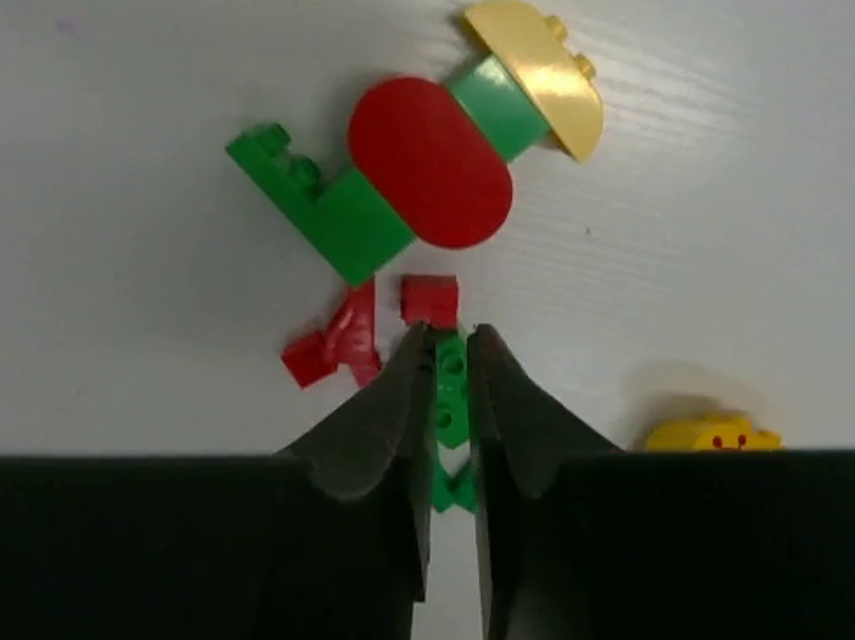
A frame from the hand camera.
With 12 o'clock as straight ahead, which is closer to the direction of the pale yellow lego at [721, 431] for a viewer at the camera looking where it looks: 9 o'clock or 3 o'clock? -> 3 o'clock
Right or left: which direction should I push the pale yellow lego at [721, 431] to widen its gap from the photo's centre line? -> right
